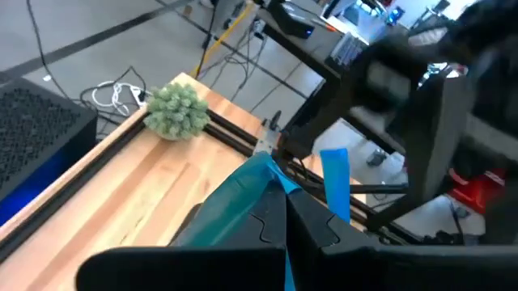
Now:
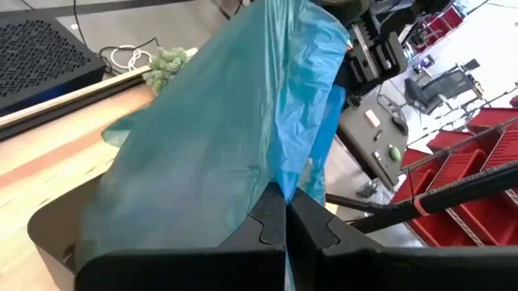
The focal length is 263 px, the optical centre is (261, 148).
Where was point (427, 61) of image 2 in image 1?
[398, 13]
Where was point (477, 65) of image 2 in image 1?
[447, 3]
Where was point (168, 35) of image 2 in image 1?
[144, 60]
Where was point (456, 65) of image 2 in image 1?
[427, 9]
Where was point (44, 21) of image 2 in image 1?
[21, 88]
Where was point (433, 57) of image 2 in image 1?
[402, 8]
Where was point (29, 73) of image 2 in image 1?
[24, 148]
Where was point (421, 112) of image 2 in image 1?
hidden
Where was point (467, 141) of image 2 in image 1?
hidden
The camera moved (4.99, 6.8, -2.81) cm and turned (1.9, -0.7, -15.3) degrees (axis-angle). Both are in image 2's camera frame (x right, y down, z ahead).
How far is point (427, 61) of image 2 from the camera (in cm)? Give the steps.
In image 1: (398, 13)
Lens distortion: small
Without the rotation = (398, 13) rotated by (-1.9, 0.7, 15.3) degrees = (430, 64)
Shift in x = 430 - 427 = 3 px, too small to triangulate
Depth ≈ 397.0 cm
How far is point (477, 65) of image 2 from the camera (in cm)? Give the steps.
In image 1: (447, 3)
Lens distortion: small
Without the rotation = (447, 3) rotated by (-1.9, 0.7, 15.3) degrees = (480, 67)
Shift in x = 480 - 477 = 3 px, too small to triangulate
Depth ≈ 357.9 cm
